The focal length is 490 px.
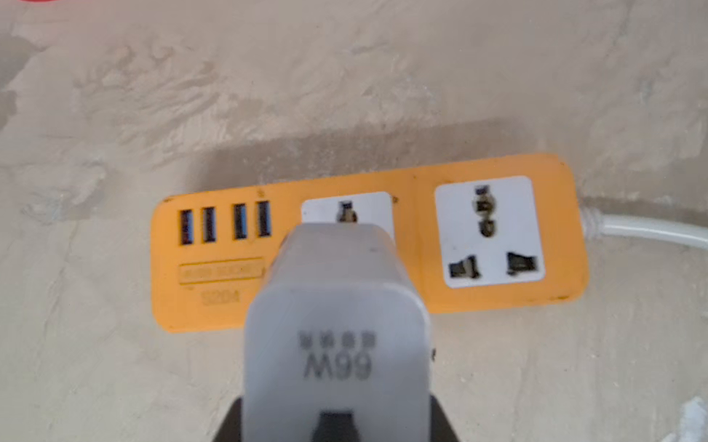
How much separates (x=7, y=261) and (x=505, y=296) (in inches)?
9.00

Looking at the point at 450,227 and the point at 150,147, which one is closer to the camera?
the point at 450,227

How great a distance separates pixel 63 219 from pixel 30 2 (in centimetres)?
11.2

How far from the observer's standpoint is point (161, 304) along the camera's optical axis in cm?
19.4

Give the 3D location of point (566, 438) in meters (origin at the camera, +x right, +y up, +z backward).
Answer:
(0.081, -0.076, -0.202)

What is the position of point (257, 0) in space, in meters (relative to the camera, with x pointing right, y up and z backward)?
(-0.047, 0.101, -0.226)

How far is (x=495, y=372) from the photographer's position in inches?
8.14

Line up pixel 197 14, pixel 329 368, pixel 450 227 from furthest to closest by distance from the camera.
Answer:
1. pixel 197 14
2. pixel 450 227
3. pixel 329 368

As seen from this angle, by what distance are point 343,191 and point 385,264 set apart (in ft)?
0.317

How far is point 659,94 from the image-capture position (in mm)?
201

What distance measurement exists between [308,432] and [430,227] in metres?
0.110

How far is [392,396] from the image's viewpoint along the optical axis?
0.267 ft

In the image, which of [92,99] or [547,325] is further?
[92,99]

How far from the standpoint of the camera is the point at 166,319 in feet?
0.634

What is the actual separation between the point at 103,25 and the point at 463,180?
0.194 metres

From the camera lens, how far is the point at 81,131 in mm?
236

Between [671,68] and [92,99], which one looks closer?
[671,68]

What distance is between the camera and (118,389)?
22.7 centimetres

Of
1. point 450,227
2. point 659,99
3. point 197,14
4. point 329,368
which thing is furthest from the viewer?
point 197,14

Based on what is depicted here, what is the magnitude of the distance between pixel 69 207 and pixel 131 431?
0.328ft

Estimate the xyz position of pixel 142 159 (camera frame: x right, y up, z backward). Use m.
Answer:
(-0.102, 0.028, -0.230)

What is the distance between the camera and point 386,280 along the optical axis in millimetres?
81

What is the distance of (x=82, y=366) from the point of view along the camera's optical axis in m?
0.229
